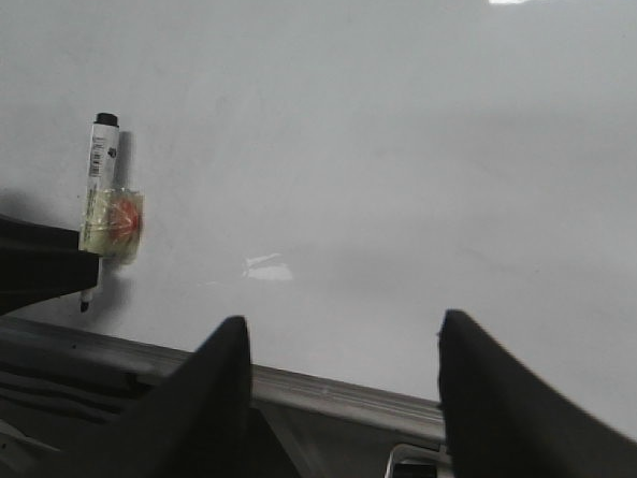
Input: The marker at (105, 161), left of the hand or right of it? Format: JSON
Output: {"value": "left"}
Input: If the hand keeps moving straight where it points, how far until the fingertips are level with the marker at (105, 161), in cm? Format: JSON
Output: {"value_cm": 25.9}
